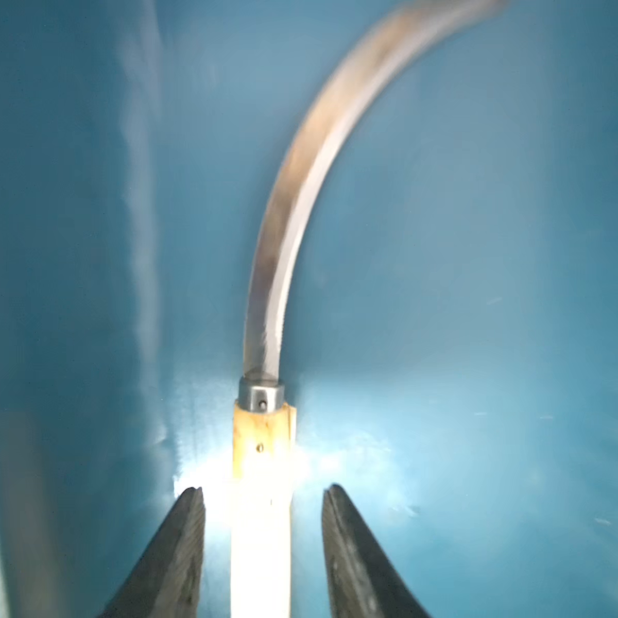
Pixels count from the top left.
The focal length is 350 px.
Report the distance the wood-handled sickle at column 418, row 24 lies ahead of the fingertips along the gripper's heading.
Approximately 0.088 m.

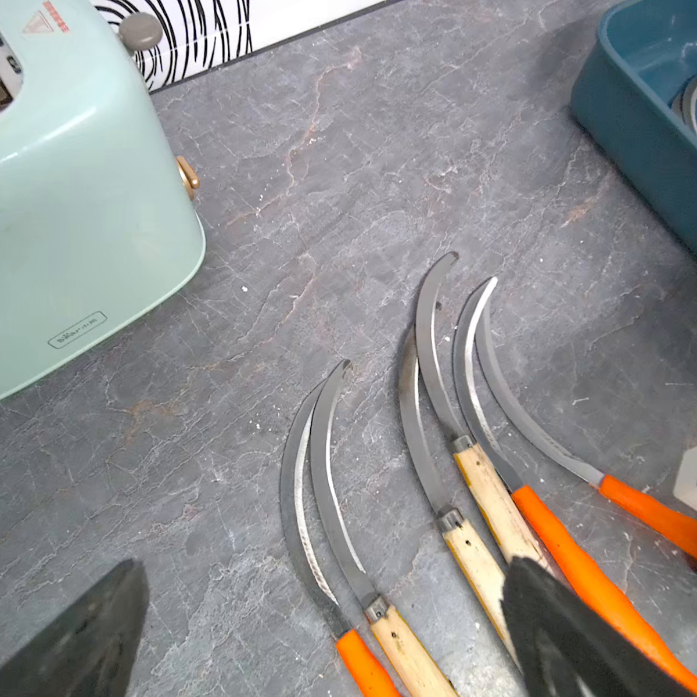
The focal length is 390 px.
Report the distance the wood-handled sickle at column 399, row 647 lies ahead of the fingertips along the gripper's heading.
Approximately 0.074 m.

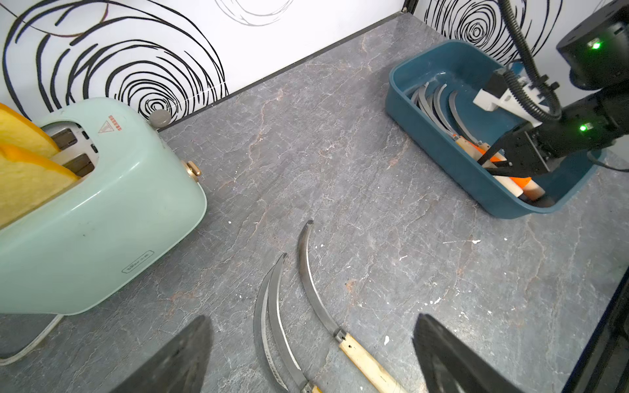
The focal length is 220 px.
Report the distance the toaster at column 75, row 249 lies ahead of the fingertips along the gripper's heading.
Approximately 0.111 m.

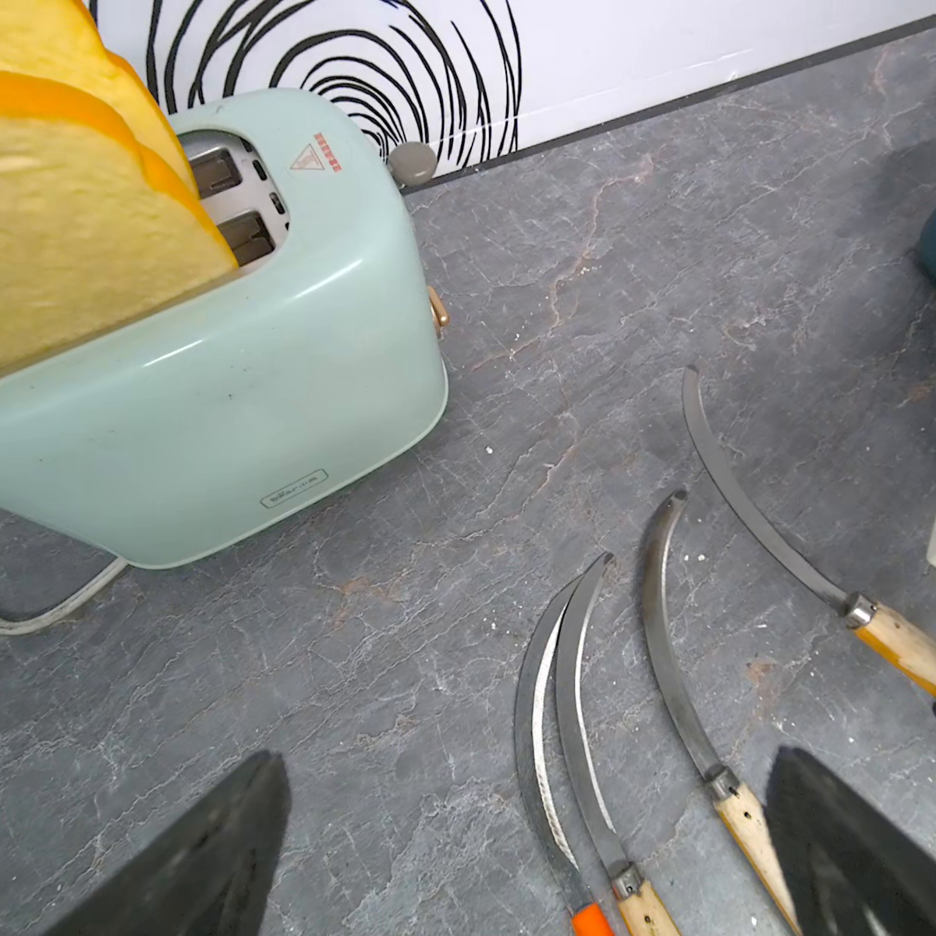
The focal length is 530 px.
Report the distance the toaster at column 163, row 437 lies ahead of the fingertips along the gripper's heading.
Approximately 0.145 m.

